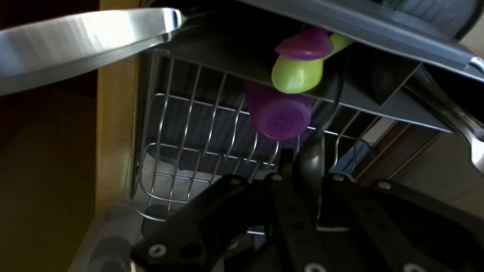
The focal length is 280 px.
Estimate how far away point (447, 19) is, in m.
0.29
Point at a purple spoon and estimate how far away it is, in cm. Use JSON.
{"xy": [306, 46], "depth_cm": 16.0}
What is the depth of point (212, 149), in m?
0.42
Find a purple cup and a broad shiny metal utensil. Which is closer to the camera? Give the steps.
Purple cup: at (280, 110), depth ≈ 25.3 cm
Broad shiny metal utensil: at (58, 48), depth ≈ 13.9 cm
Comparison: 13.9 < 25.3
Closer to the camera: broad shiny metal utensil
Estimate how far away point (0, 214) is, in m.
1.06
